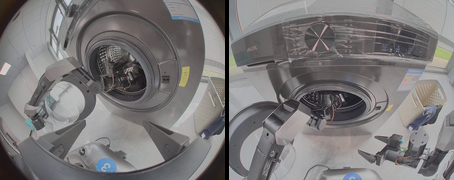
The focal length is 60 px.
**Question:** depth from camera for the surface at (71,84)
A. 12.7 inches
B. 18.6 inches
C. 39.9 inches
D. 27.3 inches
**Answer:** A. 12.7 inches

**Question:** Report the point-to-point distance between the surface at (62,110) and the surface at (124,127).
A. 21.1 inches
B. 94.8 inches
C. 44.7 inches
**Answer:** A. 21.1 inches

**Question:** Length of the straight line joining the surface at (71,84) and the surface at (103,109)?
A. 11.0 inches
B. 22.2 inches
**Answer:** B. 22.2 inches

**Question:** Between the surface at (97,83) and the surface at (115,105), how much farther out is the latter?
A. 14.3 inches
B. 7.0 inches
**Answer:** B. 7.0 inches

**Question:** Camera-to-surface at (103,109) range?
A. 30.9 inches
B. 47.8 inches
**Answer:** A. 30.9 inches

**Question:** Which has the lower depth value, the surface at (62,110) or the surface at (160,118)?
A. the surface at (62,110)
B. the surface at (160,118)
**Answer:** B. the surface at (160,118)

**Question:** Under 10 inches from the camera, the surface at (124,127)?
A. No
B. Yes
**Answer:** A. No

